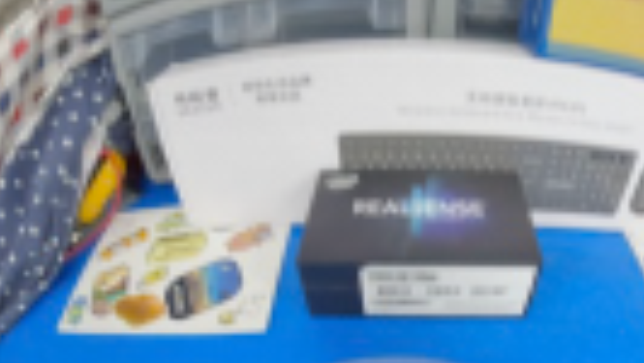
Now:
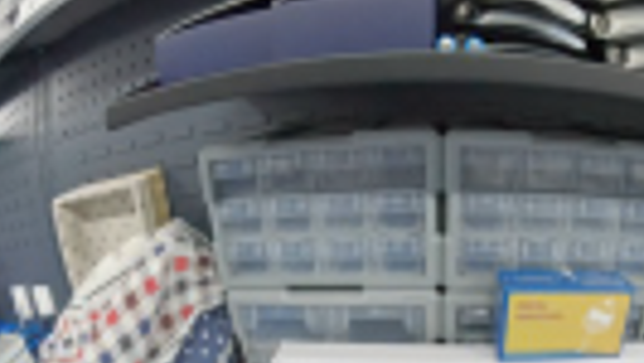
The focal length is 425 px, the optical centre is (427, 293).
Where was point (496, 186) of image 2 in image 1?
out of view
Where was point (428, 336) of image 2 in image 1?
[409, 31]
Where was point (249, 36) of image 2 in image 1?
out of view
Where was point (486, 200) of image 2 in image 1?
out of view
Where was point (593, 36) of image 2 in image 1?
out of view
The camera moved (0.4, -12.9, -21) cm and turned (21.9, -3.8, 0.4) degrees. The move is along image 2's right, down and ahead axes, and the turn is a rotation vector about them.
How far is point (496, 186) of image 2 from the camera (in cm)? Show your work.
In image 1: out of view, so can't triangulate
Depth by eye ≈ 44.2 cm
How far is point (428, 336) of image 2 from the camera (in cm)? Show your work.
In image 1: (409, 31)
Lens distortion: too large to triangulate
Depth by eye ≈ 53.2 cm
